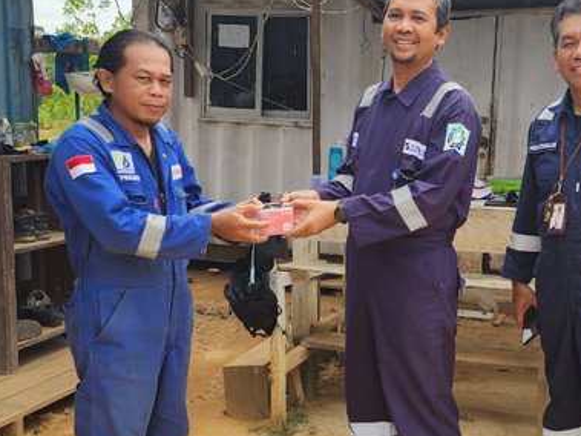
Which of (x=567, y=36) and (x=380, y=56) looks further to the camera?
(x=380, y=56)

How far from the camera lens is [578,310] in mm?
2814

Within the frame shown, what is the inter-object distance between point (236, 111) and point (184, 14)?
1.02m

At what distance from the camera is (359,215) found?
9.18ft

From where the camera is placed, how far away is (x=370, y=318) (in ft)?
9.93

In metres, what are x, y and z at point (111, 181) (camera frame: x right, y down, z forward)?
(-0.54, -0.11, 2.68)

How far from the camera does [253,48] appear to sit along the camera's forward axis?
8.04m

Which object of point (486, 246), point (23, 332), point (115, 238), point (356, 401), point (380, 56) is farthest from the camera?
point (380, 56)

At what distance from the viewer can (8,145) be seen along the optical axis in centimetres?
535

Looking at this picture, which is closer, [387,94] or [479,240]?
[387,94]

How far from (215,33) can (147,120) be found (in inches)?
219

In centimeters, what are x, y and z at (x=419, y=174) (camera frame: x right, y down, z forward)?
(44, -15, 284)

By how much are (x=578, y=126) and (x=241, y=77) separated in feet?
18.2

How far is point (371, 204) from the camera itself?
9.16ft

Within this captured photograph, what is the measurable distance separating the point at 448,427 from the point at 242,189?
5448 millimetres

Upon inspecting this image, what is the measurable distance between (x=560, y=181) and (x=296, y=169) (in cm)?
517

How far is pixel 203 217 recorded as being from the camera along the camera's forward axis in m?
2.71

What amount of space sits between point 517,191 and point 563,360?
187cm

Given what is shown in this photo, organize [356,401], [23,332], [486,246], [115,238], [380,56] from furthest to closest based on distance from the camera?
[380,56]
[23,332]
[486,246]
[356,401]
[115,238]

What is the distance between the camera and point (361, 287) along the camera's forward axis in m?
3.02

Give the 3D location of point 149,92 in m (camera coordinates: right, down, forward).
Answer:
(-0.45, -0.40, 2.79)

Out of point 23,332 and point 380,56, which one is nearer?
point 23,332

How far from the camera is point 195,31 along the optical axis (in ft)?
26.9
